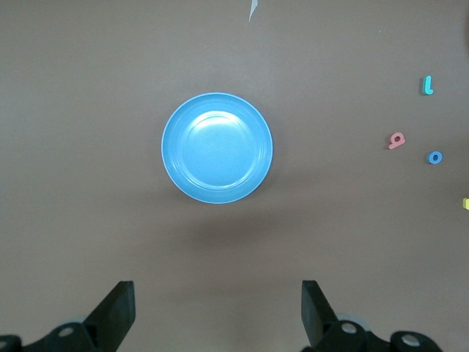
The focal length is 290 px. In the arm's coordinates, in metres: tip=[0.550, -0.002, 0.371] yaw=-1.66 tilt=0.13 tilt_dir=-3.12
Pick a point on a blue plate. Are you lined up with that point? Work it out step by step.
Blue plate: pixel (217, 149)
Spot straight below the gripper: (228, 169)
Offset right in the picture ≈ -0.019 m
Offset up in the picture ≈ 0.035 m
Picture right, in the arm's axes = (cos(yaw), sin(yaw)) = (cos(-1.66), sin(-1.66)) = (-0.089, -0.996)
Picture up, in the arm's axes = (-sin(yaw), cos(yaw)) = (0.996, -0.089)
Move = offset right * picture right + offset up * picture up = -0.019 * (-0.089, -0.996) + 0.035 * (0.996, -0.089) = (0.037, 0.016) m
Goal = tip + move = (0.550, -0.002) + (0.037, 0.016) = (0.587, 0.014) m
Distance to move = sqrt(0.037^2 + 0.016^2) = 0.040 m
Lined up (within 0.02 m)? 0.040 >= 0.02, so no
